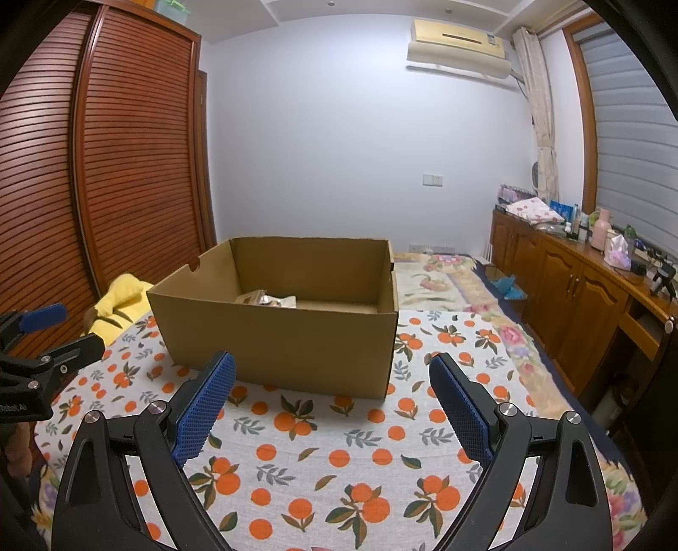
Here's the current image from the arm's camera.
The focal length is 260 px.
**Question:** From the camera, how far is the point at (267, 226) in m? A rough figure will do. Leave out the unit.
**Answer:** 2.2

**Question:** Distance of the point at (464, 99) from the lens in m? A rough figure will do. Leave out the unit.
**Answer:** 1.5

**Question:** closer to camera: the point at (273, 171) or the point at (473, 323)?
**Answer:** point at (473, 323)

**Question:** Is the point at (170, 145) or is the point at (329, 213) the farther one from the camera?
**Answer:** point at (329, 213)

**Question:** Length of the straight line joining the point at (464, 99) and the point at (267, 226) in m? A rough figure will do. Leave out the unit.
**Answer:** 2.0

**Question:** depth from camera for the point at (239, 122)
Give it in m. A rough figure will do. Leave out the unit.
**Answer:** 1.8

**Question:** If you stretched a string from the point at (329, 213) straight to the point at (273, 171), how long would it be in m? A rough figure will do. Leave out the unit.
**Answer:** 0.6

